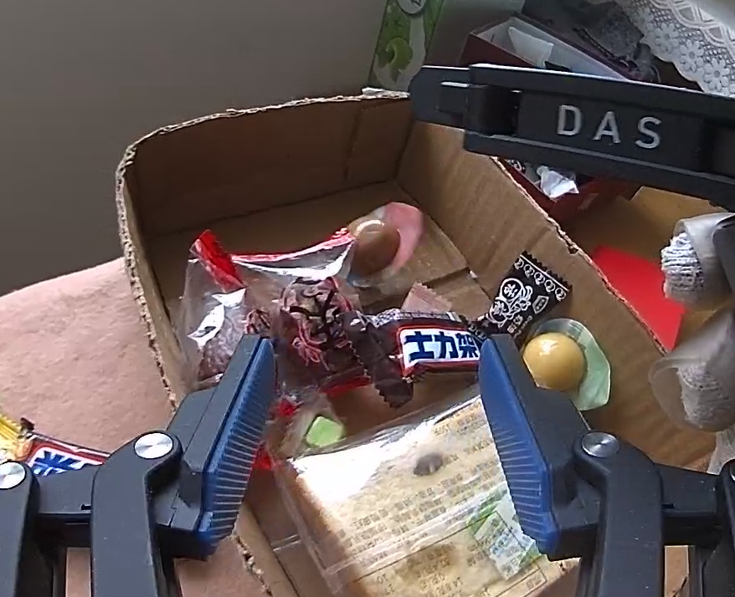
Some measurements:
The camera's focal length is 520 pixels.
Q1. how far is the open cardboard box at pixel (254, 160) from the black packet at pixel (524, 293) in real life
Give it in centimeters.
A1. I get 14.5cm.

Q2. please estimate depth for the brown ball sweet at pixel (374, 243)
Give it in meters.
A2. 0.249m, roughly.

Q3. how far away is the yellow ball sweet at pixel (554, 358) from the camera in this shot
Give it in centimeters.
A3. Roughly 21.8cm from the viewpoint.

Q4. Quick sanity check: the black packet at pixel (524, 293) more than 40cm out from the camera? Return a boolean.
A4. false

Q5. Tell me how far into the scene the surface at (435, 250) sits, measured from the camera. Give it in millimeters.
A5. That's 277mm.

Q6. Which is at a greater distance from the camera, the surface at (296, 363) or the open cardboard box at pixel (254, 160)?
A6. The open cardboard box at pixel (254, 160), I'd say.

